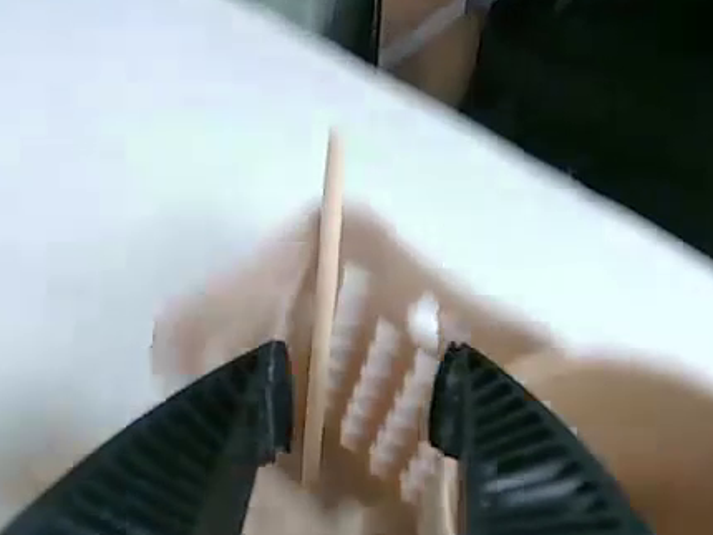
From the lens, the spot at [521, 118] is about 77.7 centimetres away.
In this photo, of the spot at [539, 444] and the spot at [19, 381], the more distant one is the spot at [19, 381].
In this image, the depth of the spot at [166, 467] is roughly 9.9 centimetres.
Between the spot at [372, 173] and the spot at [609, 189], the nearer to the camera turns out to be the spot at [372, 173].
Along the camera's viewing axis, the spot at [607, 50] is 68.6 centimetres out.
